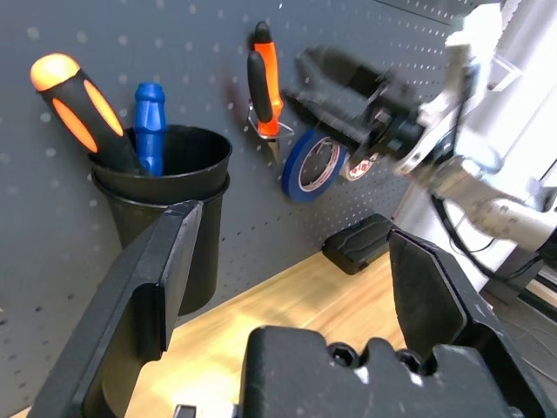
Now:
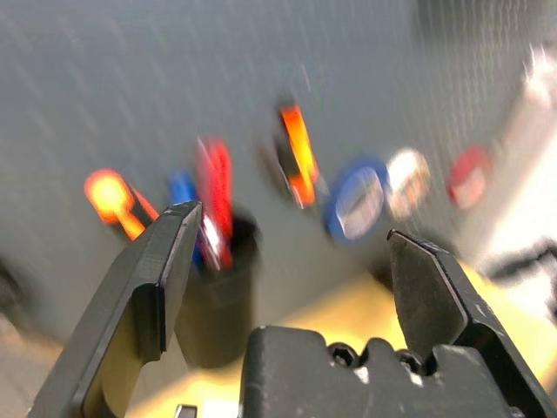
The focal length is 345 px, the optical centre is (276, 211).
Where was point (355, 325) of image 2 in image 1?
[308, 298]
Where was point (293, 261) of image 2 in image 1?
[250, 217]
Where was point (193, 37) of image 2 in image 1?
out of view
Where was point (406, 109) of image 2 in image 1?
hidden
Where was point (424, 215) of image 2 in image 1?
[375, 188]
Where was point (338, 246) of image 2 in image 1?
[295, 208]
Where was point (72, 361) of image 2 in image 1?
on the gripper
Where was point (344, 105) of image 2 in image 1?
[312, 45]
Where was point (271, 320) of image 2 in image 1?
[223, 284]
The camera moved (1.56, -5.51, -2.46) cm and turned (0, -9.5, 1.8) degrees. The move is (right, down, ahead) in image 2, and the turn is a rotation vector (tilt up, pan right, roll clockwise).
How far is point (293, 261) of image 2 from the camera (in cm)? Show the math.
Match in image 1: (250, 217)
Lens distortion: small
Corrected for the turn = (250, 217) rotated by (0, 9.5, -1.8) degrees = (308, 217)
Disparity in y = 217 − 261 = -44 px
Pixels from centre = 217 − 211 = 6 px
Depth = (focal length × move down − pixels from centre × move ahead) ÷ disparity = (345 × (-5.51) − 6 × (-2.46)) ÷ (-44) = (-1900.95 − (-14.76)) ÷ (-44) = -1886.19 ÷ (-44) = 42.9 cm
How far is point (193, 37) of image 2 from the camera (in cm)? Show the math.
Match in image 1: out of view, so can't triangulate
Estimated depth ≈ 22.7 cm
